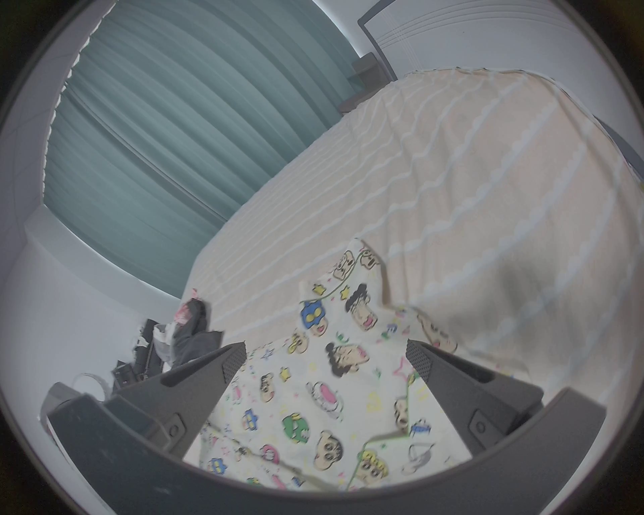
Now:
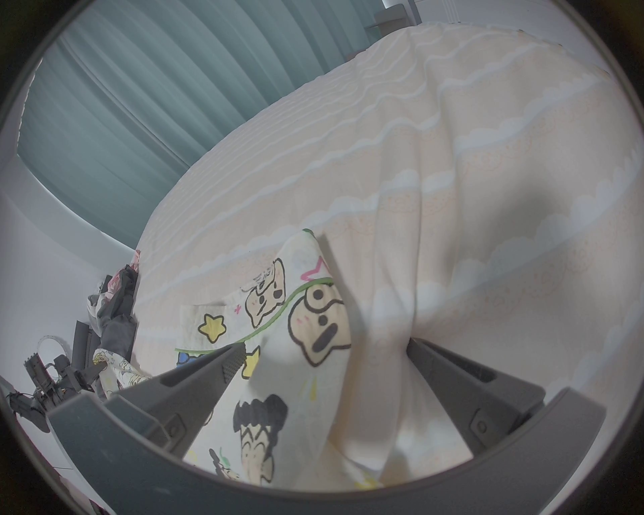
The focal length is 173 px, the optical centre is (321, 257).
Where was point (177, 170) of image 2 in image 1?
[215, 223]
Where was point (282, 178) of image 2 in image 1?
[332, 220]
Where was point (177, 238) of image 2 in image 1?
[255, 267]
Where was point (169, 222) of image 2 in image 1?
[233, 261]
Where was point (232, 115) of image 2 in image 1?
[256, 171]
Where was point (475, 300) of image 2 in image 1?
[420, 246]
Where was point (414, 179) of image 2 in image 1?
[394, 211]
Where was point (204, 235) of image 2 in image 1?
[286, 258]
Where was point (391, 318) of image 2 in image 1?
[392, 258]
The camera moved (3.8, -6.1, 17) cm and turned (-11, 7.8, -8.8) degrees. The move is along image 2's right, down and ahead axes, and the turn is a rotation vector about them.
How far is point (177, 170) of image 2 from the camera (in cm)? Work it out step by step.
In image 1: (215, 223)
Lens distortion: too large to triangulate
Estimated depth ~ 105.6 cm
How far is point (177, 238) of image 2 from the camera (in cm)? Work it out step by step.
In image 1: (255, 267)
Lens distortion: too large to triangulate
Estimated depth ~ 30.0 cm
